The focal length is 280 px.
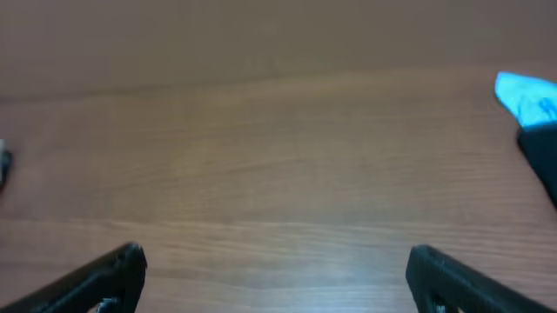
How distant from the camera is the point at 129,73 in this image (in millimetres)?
698

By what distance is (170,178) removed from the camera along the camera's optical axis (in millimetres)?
495

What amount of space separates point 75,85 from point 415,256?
2.970ft

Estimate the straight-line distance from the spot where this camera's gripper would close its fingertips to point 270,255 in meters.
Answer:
0.289

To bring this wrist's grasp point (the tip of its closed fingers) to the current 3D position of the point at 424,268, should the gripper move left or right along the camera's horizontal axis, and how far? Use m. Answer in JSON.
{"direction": "right", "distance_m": 0.045}

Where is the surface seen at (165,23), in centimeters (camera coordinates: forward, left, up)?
(59.2, 23.2, 27.8)

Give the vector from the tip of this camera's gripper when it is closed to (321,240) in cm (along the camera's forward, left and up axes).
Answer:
(27.4, -6.0, -7.7)

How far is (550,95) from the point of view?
457mm

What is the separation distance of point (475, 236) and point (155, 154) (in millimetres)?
531

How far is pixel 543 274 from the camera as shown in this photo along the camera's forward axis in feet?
0.985

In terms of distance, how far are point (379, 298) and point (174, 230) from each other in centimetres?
29.0

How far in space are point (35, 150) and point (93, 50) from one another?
10.39 inches

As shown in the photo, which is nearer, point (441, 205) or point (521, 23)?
point (441, 205)

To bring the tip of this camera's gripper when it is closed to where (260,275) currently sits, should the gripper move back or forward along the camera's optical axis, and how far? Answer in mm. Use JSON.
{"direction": "forward", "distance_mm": 257}

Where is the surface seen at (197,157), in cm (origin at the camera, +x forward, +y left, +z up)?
(52.0, 14.3, -0.4)

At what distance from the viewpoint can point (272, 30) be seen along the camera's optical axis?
57.9 cm

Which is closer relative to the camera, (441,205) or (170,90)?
(441,205)

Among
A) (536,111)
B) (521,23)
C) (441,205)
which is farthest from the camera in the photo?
(521,23)

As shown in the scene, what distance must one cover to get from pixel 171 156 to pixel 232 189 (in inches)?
6.33

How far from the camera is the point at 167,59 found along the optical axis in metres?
0.655

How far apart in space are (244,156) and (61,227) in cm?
32.4

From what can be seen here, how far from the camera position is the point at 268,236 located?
387mm

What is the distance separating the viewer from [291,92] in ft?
2.004

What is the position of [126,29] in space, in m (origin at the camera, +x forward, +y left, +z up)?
(0.612, 0.327, 0.275)

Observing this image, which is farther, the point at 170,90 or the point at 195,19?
the point at 170,90

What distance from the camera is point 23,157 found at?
618 millimetres

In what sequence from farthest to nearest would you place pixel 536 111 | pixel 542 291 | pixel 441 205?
pixel 536 111
pixel 441 205
pixel 542 291
